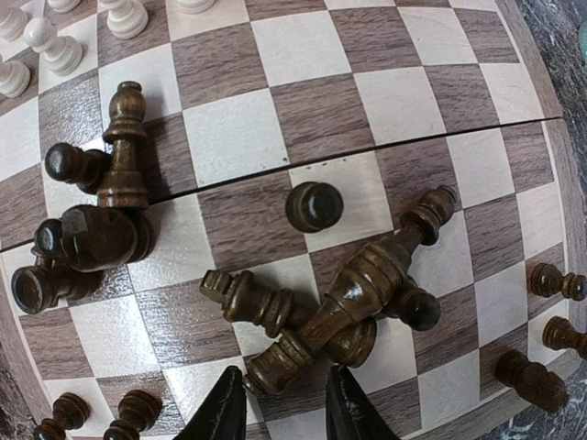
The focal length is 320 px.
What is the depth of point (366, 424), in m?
0.061
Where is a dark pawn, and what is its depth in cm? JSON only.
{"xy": [315, 205], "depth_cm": 7.7}
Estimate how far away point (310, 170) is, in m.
0.102
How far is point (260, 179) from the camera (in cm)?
10.1
